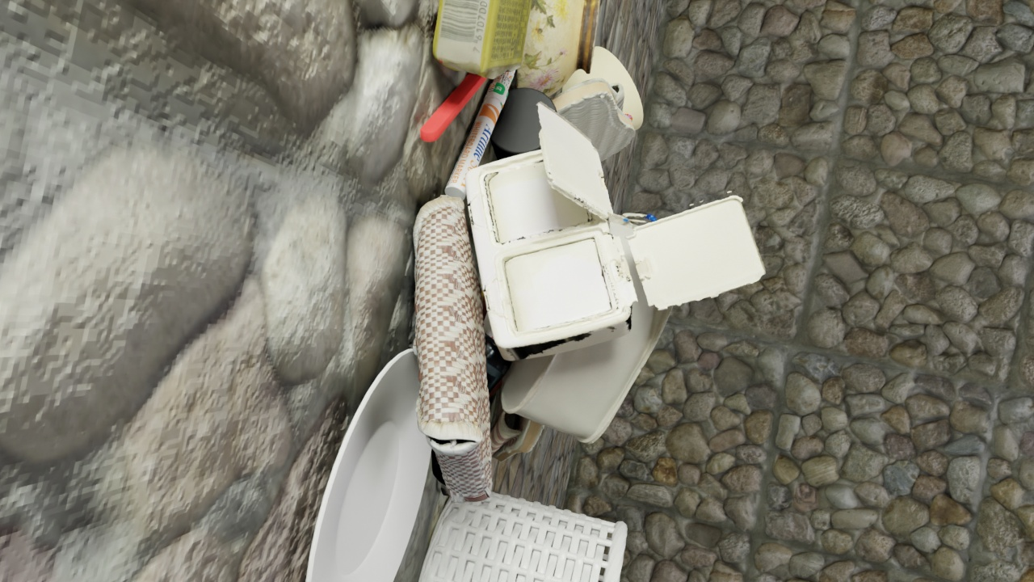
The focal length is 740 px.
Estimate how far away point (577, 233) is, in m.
0.429
